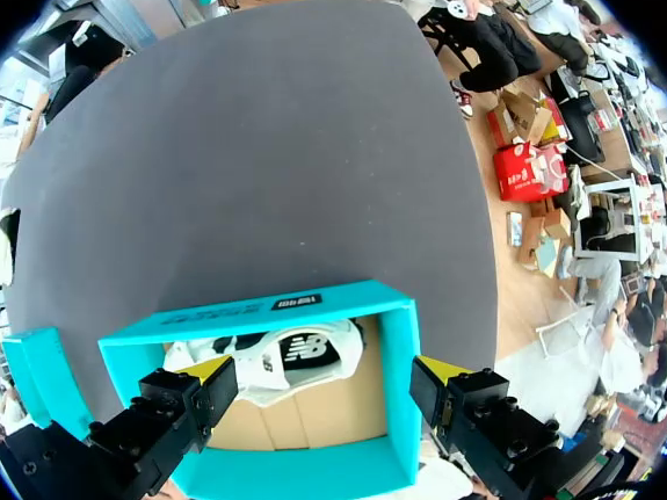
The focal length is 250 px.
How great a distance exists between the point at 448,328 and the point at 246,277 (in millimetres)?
331

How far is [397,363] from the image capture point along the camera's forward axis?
0.271m

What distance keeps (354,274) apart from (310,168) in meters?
0.165

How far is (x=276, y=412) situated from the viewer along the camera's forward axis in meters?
0.331

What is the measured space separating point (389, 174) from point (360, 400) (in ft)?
1.185

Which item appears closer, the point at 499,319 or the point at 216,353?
the point at 216,353

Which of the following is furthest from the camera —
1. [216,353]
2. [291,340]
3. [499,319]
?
[499,319]

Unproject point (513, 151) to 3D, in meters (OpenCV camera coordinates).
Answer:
(0.967, -0.548, 0.982)

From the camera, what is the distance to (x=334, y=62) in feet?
1.137

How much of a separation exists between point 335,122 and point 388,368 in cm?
37.8

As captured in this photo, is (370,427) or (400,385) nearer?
(400,385)

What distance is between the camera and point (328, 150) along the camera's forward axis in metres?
0.346

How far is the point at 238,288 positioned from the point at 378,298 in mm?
208

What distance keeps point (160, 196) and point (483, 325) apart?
0.597 metres

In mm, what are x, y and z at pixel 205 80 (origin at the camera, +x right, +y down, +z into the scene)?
(-228, -317, 326)

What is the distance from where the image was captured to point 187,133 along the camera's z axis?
0.325m

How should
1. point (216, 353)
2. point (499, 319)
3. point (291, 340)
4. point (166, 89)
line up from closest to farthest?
point (216, 353), point (291, 340), point (166, 89), point (499, 319)

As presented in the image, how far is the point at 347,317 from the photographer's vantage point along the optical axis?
0.678ft

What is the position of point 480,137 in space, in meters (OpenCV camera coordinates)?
(0.882, -0.687, 1.168)

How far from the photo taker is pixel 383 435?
346 mm

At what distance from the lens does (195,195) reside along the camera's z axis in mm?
327

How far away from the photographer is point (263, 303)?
29.2 centimetres

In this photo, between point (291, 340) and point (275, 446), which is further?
point (275, 446)
